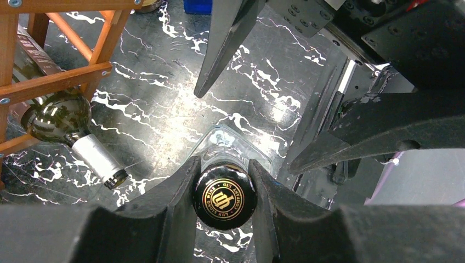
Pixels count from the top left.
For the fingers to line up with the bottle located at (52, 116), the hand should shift 19.9 cm left.
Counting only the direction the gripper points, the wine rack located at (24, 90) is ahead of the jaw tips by 9.1 cm.
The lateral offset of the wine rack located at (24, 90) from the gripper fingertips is 18.9 cm left.
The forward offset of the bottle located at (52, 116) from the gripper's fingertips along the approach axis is 10.5 cm.
